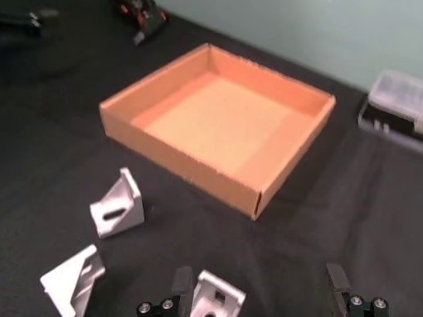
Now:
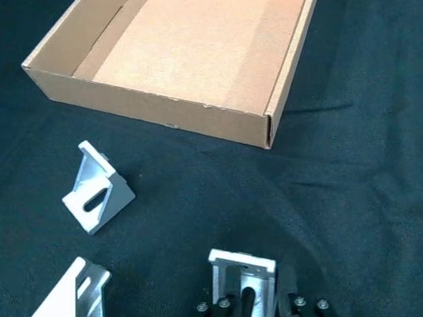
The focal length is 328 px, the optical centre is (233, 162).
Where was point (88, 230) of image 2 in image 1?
[100, 234]
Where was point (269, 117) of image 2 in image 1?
[260, 193]
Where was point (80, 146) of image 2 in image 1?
[121, 170]
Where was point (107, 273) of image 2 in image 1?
[103, 269]
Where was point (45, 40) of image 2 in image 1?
[121, 94]
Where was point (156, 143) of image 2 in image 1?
[172, 189]
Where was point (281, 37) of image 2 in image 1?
[289, 144]
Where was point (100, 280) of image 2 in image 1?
[96, 273]
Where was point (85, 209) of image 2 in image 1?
[104, 218]
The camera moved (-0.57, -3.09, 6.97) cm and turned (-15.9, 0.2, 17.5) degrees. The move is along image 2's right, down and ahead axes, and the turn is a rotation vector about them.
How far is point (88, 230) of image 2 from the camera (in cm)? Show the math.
Match in image 1: (100, 234)
Lens distortion: small
Corrected for the turn = (100, 234) rotated by (15.9, -0.2, -17.5) degrees = (117, 179)
Disparity in y = 179 - 230 = -51 px
Pixels from centre = 179 - 162 = 17 px
Depth = (focal length * move down - pixels from centre * move ahead) / disparity = (328 * (-3.09) - 17 * 6.97) / (-51) = (-1013.52 - 118.49) / (-51) = -1132.01 / (-51) = 22.2 cm
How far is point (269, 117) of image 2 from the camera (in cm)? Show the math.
Match in image 1: (260, 193)
Lens distortion: small
Corrected for the turn = (260, 193) rotated by (15.9, -0.2, -17.5) degrees = (253, 93)
Disparity in y = 93 - 117 = -24 px
Pixels from centre = 93 - 162 = -69 px
Depth = (focal length * move down - pixels from centre * move ahead) / disparity = (328 * (-3.09) - (-69) * 6.97) / (-24) = (-1013.52 - (-480.93)) / (-24) = -532.59 / (-24) = 22.2 cm
